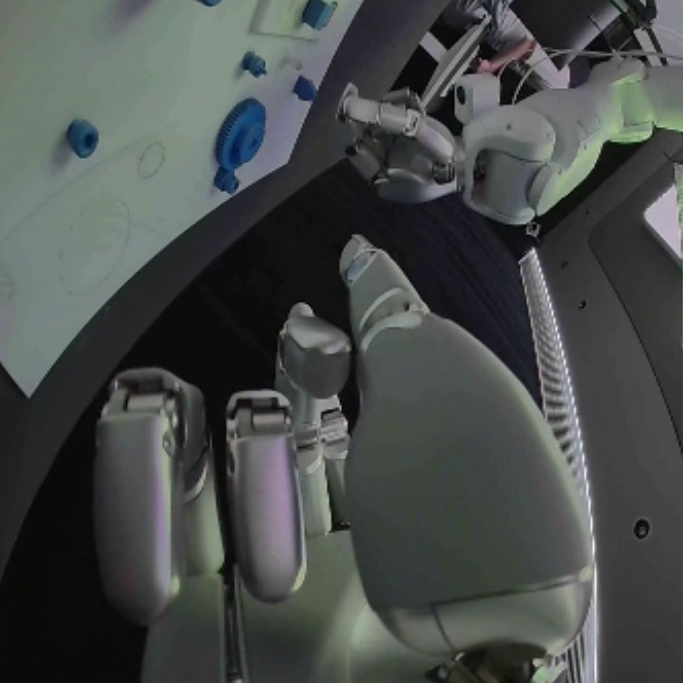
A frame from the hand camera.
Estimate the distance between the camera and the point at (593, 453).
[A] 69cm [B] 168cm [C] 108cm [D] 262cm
C
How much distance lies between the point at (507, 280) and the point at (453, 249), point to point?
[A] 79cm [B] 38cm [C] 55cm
A
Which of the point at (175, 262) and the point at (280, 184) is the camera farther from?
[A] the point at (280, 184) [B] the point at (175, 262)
A
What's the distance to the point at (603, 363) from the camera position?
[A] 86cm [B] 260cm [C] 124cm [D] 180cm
C
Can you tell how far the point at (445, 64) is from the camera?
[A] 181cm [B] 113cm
B
